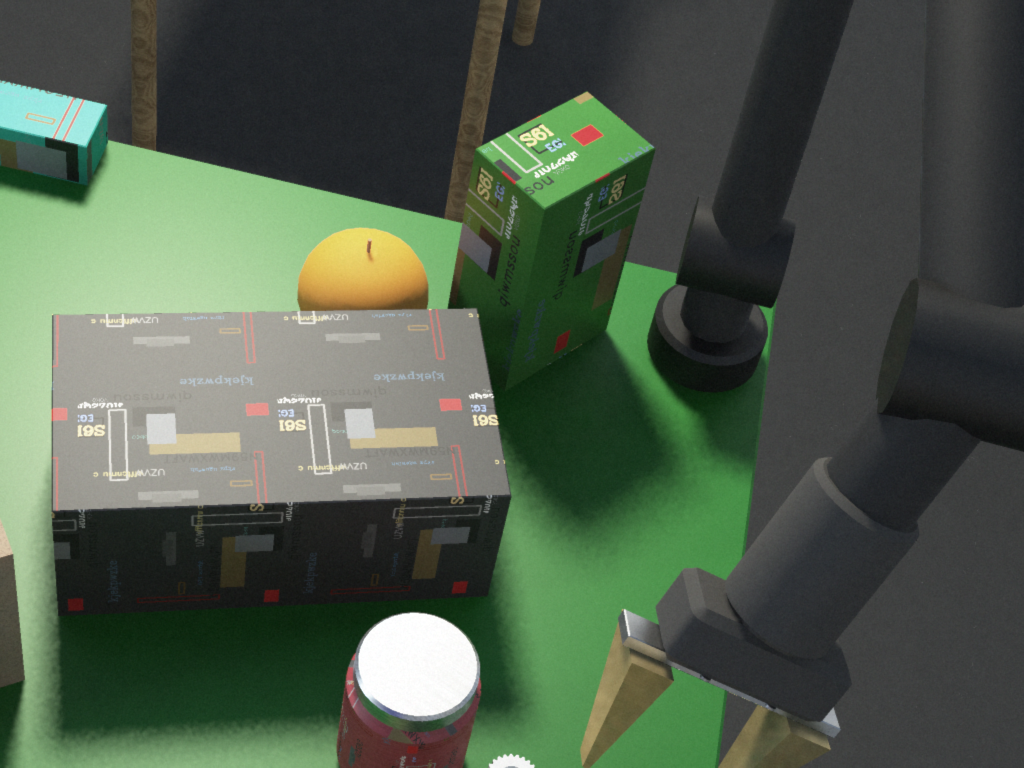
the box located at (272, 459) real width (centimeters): 16.8
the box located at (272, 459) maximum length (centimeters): 24.3
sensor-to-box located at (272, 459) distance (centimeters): 103.7
